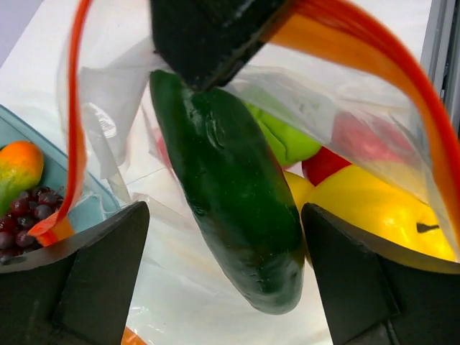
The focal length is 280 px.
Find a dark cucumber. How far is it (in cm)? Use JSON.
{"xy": [228, 172], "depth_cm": 10.0}
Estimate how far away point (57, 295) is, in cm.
7.0
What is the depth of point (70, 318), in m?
0.076
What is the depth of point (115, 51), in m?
0.477
